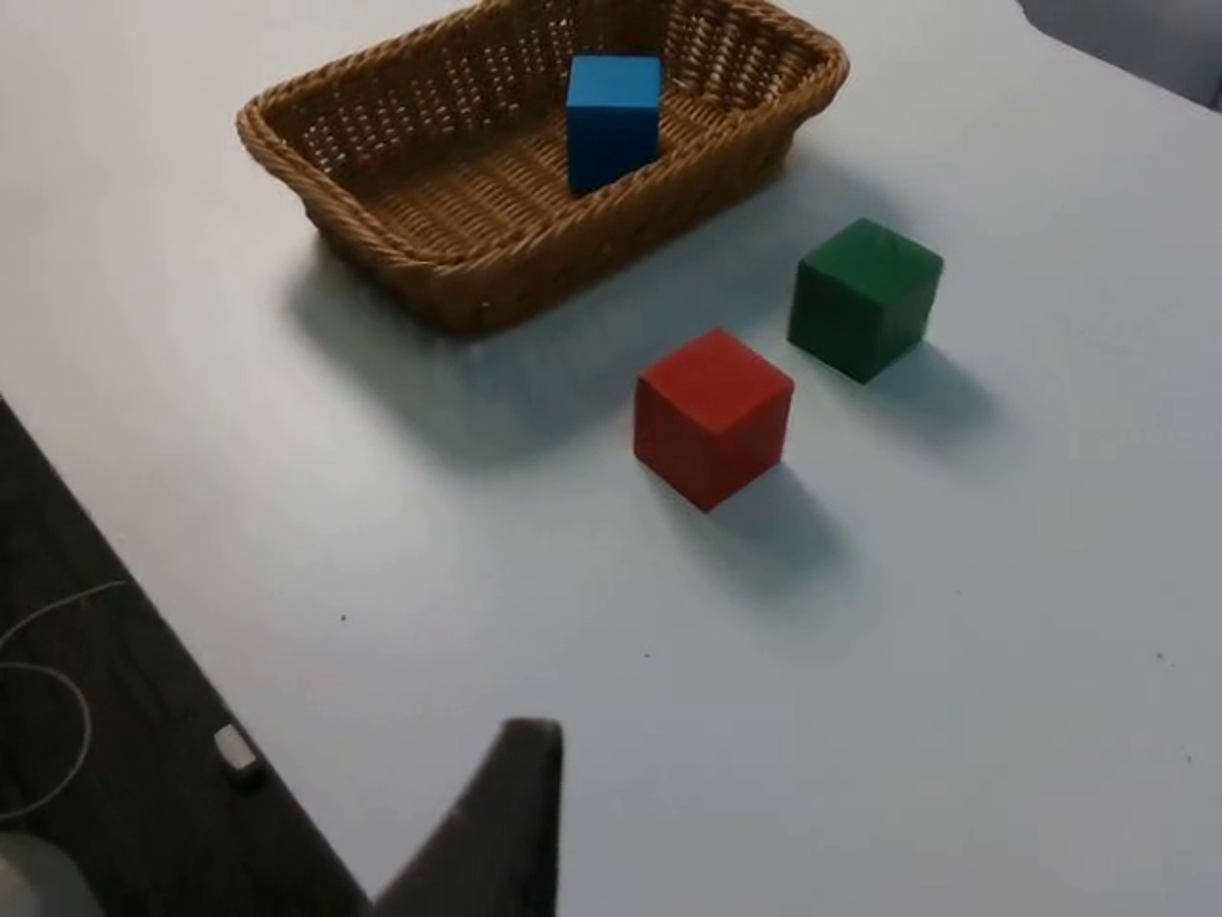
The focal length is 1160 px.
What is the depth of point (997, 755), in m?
0.432
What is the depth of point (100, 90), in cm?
74.3
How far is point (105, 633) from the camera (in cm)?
137.4
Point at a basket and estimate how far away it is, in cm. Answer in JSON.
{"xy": [417, 148], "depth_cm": 68.0}
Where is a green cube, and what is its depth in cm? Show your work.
Pixel: (867, 285)
Edges: (828, 363), (896, 233)
Apparent size = sqrt((896 - 828)**2 + (363 - 233)**2) = 147 px
True size ~ 6.9 cm
Distance from the camera = focal length * true size / apparent size = 1160 * 6.9 / 147 = 54.4 cm
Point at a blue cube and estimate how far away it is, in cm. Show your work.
Pixel: (613, 90)
Edges: (568, 125), (659, 125)
Apparent size = 659 - 568 = 91 px
True size ~ 4.9 cm
Distance from the camera = focal length * true size / apparent size = 1160 * 4.9 / 91 = 62.5 cm
